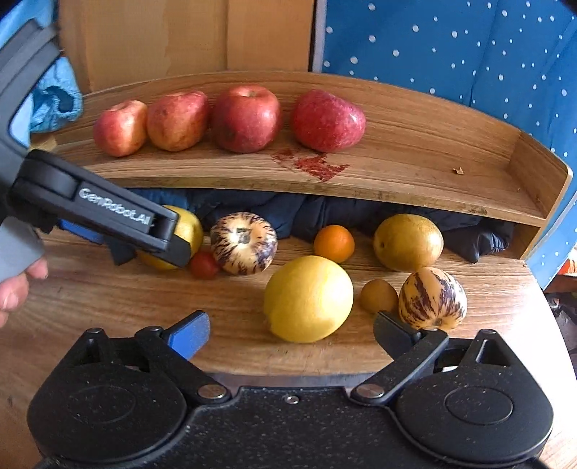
| nearer to lens (the surface at x=439, y=291 / the surface at x=214, y=184) | the surface at x=439, y=291 |
| closest between the surface at x=445, y=130 and the surface at x=167, y=181 | the surface at x=167, y=181 |
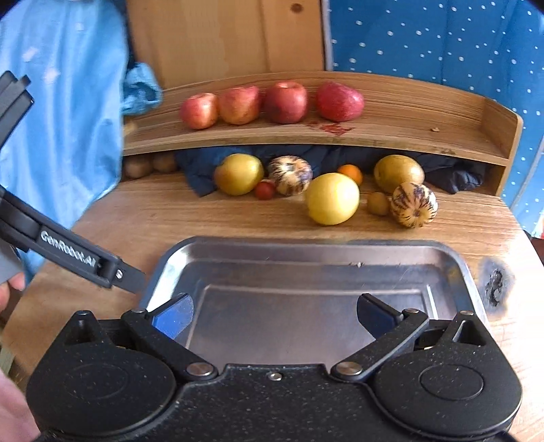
| nearer to lens (the surface at x=357, y=133 / the surface at x=296, y=259) | the surface at x=296, y=259 |
| closest between the surface at x=109, y=297 and the surface at x=99, y=150 | the surface at x=109, y=297 |
